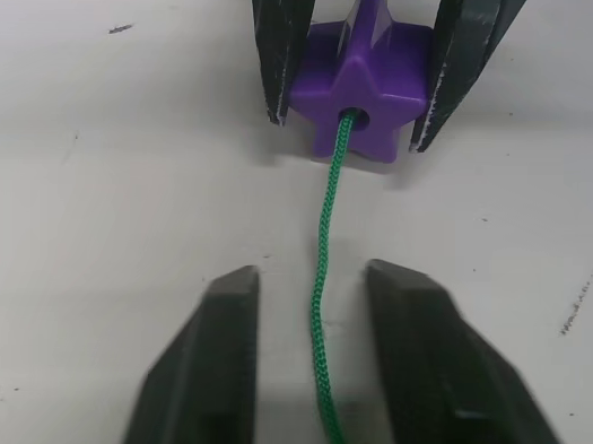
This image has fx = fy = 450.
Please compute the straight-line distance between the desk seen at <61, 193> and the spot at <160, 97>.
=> Around 1.6 in, point to point.
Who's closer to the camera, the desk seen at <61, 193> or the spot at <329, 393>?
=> The spot at <329, 393> is closer to the camera.
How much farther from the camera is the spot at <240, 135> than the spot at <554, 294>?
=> By about 0.8 in.
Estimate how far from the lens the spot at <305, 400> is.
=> It's roughly 3.5 in from the lens.
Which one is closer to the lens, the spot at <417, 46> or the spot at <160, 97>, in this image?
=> Should be the spot at <417, 46>.
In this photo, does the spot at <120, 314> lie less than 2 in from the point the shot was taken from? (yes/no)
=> No
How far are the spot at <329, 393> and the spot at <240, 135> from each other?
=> My estimate is 2.8 in.
